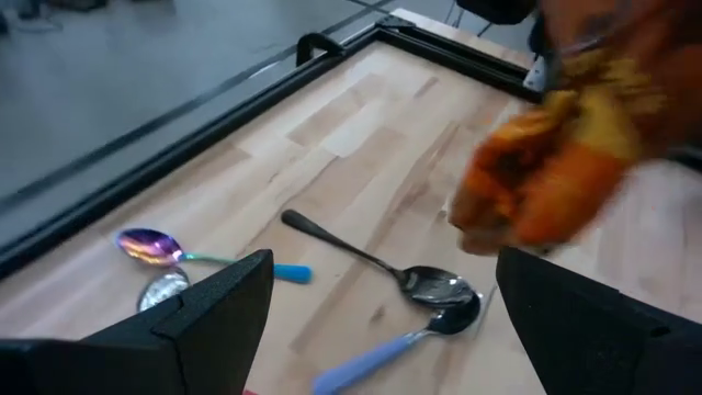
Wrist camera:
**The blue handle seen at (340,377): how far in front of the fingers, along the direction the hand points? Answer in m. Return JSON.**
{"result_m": 0.113}

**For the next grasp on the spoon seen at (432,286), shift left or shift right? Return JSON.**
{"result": "right"}

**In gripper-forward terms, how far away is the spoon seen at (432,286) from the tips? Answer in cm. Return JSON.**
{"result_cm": 18.2}

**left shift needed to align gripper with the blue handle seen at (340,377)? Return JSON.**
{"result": true}

